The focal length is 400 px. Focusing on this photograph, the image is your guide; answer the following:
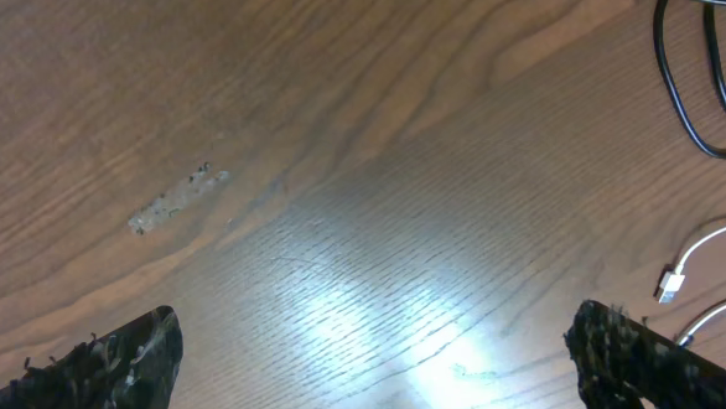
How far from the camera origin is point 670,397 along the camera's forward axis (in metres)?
0.07

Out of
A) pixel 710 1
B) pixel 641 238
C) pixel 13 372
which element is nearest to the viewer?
pixel 710 1

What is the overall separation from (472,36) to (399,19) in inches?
1.90

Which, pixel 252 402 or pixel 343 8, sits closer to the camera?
pixel 343 8

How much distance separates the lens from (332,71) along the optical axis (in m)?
0.26

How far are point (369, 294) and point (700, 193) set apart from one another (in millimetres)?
254

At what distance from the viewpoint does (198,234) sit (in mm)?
289

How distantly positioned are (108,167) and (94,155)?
0.038 ft

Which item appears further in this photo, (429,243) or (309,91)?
(429,243)

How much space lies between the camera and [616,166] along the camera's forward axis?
0.28m

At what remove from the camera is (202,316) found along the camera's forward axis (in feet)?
1.01

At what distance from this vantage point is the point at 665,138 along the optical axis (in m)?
0.28

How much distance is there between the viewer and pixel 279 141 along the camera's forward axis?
27.1cm

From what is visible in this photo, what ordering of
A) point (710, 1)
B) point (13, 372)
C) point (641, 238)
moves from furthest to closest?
point (13, 372)
point (641, 238)
point (710, 1)

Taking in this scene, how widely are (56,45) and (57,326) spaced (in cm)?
20.6

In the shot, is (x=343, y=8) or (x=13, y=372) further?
(x=13, y=372)

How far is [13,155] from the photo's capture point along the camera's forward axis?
270 millimetres

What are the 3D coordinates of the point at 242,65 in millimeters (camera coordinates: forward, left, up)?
(257, 77, 89)

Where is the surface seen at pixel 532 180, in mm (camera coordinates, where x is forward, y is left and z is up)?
(283, -120, 17)

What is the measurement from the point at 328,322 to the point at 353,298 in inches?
1.13

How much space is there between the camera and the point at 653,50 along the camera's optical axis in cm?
25.9

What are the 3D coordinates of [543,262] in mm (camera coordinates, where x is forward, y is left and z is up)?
(301, -136, -43)

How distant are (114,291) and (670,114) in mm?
418
